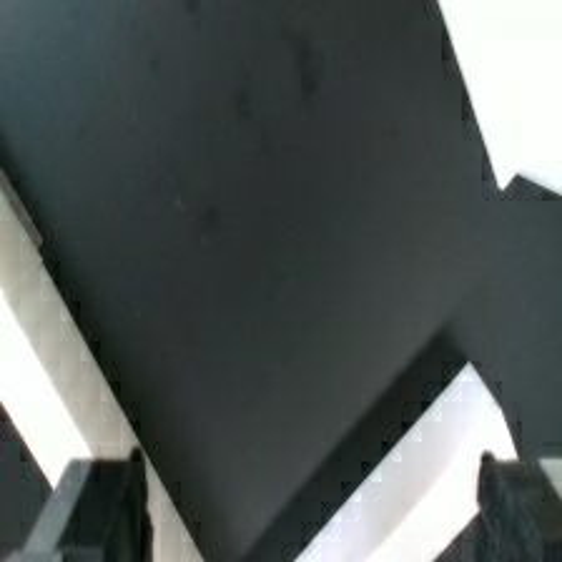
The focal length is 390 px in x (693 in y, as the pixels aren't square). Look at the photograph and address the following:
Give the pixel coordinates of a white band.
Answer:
[377, 477]

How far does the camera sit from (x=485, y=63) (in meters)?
0.182

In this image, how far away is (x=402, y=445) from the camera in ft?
0.690

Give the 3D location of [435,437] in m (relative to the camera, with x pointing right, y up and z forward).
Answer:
(0.075, -0.046, 0.200)

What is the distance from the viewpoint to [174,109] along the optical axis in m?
0.180

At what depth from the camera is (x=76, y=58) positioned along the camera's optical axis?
17.5 centimetres

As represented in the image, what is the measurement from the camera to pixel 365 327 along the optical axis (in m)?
0.201

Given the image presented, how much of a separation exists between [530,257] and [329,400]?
0.108 m

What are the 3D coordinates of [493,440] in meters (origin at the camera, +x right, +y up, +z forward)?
(0.096, -0.042, 0.183)

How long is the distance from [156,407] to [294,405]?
71 millimetres

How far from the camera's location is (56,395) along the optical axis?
0.168 m

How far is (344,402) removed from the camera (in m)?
0.208

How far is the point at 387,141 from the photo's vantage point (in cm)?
18.7

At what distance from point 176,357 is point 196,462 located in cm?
3.5

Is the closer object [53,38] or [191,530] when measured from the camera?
[53,38]
